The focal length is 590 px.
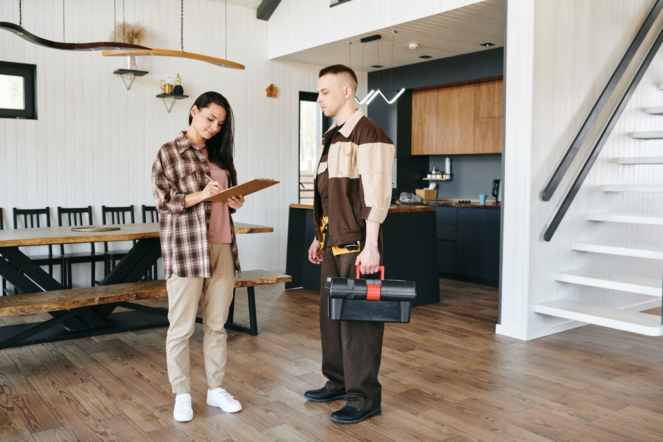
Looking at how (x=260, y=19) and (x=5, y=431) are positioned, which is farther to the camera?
(x=260, y=19)

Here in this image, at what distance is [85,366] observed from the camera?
3561 mm

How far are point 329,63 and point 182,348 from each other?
5.36 metres

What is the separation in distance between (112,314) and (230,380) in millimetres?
1849

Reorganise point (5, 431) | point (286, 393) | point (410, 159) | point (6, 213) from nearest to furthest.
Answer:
point (5, 431), point (286, 393), point (6, 213), point (410, 159)

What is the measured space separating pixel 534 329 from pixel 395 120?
13.1 ft

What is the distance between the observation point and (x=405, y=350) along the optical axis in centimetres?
394

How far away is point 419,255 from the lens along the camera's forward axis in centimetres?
533

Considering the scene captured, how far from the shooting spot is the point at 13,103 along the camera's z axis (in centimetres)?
552

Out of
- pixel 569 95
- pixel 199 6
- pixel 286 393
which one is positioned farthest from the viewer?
pixel 199 6

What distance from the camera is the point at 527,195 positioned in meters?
4.15

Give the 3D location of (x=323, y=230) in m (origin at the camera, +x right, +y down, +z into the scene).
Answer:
(-0.04, 0.05, 2.82)

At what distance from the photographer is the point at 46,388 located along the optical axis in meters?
3.16

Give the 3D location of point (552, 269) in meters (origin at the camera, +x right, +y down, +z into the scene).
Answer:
(1.64, 0.36, 4.39)

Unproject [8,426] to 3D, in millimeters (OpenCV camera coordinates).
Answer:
(-1452, 921, 2656)

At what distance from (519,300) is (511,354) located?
1.73ft

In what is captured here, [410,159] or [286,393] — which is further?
[410,159]

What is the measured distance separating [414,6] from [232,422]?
12.8 feet

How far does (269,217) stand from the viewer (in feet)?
23.6

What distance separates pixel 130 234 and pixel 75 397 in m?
1.18

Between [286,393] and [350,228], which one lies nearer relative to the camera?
[350,228]

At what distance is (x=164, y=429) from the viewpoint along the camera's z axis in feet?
8.65

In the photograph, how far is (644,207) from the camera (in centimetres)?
515
